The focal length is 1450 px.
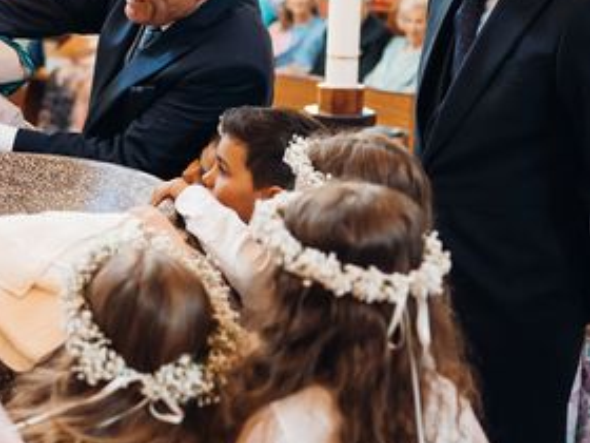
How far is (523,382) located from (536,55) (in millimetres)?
560

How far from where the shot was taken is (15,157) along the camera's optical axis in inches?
109

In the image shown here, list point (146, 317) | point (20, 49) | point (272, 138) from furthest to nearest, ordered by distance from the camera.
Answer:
point (20, 49)
point (272, 138)
point (146, 317)

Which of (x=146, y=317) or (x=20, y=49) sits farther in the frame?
(x=20, y=49)

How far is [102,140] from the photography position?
10.1 ft

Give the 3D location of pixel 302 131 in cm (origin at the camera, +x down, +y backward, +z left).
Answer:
(-14, -220, -1)

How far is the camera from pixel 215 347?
69.1 inches

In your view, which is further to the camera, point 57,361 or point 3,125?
point 3,125

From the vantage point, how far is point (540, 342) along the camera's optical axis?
2543 millimetres

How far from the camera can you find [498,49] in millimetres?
2485

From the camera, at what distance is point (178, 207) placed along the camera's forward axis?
2.09m

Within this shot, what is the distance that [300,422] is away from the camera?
179 centimetres

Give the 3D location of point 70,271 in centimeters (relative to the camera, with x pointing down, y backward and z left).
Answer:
(6, -176, 27)

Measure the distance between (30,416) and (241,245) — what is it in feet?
1.39

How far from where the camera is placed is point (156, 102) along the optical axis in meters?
2.99

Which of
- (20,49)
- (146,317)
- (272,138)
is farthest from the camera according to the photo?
(20,49)

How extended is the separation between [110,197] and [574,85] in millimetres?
789

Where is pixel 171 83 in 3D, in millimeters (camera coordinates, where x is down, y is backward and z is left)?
(-284, -2966, 253)

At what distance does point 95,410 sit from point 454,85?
107cm

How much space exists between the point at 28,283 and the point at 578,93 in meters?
1.02

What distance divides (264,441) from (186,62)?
4.36 ft

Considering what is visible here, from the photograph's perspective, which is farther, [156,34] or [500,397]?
[156,34]

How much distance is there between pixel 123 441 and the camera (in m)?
1.69
